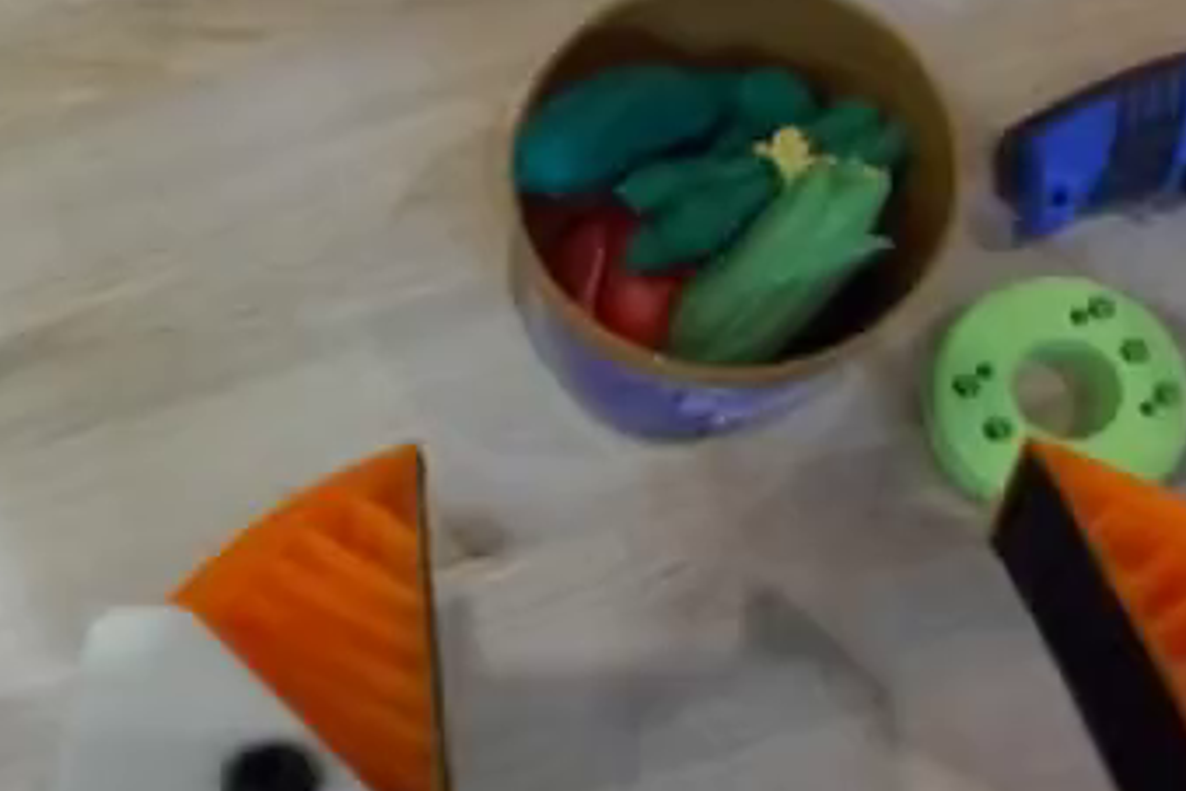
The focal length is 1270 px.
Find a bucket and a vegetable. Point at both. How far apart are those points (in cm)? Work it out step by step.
Bucket: pixel (722, 15), depth ≈ 44.0 cm
Vegetable: pixel (753, 295), depth ≈ 41.0 cm
Offset in the image plane ≈ 10.2 cm
Depth offset = 44.0 - 41.0 = 3.0 cm
Straight-line distance = √(offset in the image plane² + depth offset²) = √(10.2² + 3.0²) = 10.6 cm
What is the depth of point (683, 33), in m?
0.447
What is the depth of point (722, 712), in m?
0.455
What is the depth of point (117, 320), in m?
0.520
